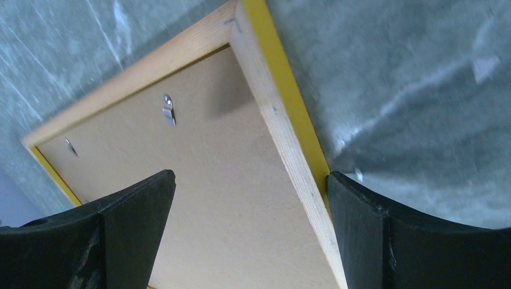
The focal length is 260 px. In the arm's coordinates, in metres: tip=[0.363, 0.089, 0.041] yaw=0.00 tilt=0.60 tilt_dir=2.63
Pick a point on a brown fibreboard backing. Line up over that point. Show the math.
Brown fibreboard backing: at (240, 243)
Where the gripper would land: (269, 156)
Gap right in the picture ≈ -0.029 m
Gap up in the picture ≈ -0.111 m
Picture right, in the arm's axes = (cos(yaw), sin(yaw)) = (cos(0.00), sin(0.00)) = (1.000, 0.000)
Picture up, in the arm's axes = (-sin(yaw), cos(yaw)) = (0.000, 1.000)
Move = gap right × picture right + gap up × picture up = -0.029 × (1.000, 0.000) + (-0.111) × (0.000, 1.000) = (-0.029, -0.111) m
New position = tip + move = (0.363, 0.089) + (-0.029, -0.111) = (0.334, -0.022) m
Length of the move = √((-0.029)² + (-0.111)²) = 0.115 m
Already lined up (within 0.02 m)? 0.115 ≥ 0.02, so no
